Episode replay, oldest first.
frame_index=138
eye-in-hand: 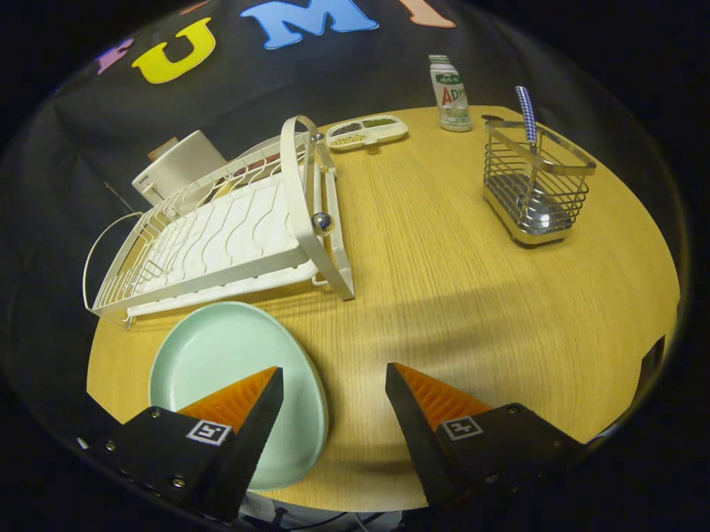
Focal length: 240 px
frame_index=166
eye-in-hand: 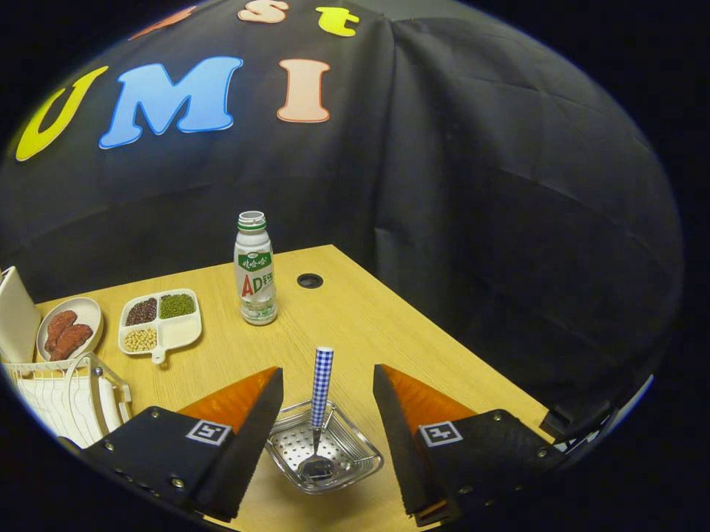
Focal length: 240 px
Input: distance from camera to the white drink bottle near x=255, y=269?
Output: 30.0 cm.
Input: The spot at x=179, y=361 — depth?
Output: 25.2 cm.
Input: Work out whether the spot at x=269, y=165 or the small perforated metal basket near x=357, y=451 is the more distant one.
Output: The spot at x=269, y=165.
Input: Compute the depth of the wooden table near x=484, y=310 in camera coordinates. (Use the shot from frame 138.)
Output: 16.8 cm.
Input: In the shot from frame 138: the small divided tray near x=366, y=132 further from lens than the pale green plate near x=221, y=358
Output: Yes.
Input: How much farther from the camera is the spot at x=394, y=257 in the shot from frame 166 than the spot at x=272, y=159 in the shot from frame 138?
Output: 47.9 cm.
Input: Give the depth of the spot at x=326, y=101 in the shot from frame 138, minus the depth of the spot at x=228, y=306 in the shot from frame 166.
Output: 17.6 cm.
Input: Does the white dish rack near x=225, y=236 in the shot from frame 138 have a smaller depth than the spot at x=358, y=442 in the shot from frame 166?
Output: No.
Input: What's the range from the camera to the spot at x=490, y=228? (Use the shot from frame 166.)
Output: 62.8 cm.
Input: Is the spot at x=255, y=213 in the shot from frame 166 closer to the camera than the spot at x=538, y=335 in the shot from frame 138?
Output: No.
